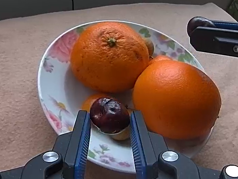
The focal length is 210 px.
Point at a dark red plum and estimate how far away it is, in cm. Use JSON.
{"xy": [109, 119], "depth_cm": 11.4}
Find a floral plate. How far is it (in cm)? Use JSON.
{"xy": [55, 71], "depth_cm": 19.1}
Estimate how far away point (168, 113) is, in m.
0.147
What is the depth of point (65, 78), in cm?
19.7
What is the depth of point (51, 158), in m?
0.077
